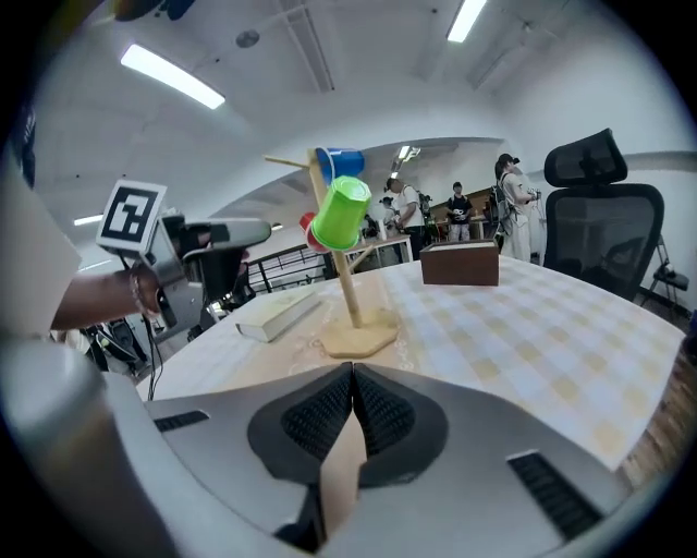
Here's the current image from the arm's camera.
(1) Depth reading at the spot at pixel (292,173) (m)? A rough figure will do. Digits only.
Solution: 2.4
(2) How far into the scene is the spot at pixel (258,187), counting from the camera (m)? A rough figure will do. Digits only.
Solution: 2.5
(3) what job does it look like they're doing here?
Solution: hanging cups on a rack or taking them off
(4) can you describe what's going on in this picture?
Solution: a gripper is pointed at a table with a checkered cloth, where a wooden stand holds some colorful cups next to a book and a brown box-like object. another handheld device with a black and white marker is on the left, and several people are standing in the background of a bright white room.
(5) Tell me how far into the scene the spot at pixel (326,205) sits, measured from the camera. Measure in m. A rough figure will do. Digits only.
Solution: 0.2
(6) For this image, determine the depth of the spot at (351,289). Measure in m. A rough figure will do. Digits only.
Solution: 0.3
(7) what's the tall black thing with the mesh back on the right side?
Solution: it's an office chair with a headrest.
